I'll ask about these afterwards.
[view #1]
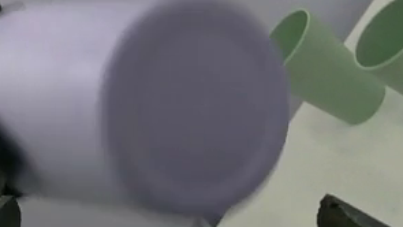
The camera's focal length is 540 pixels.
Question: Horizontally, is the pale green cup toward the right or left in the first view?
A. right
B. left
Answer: A

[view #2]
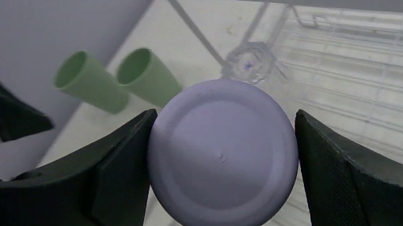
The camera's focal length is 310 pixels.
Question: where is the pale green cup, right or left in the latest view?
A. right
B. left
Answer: B

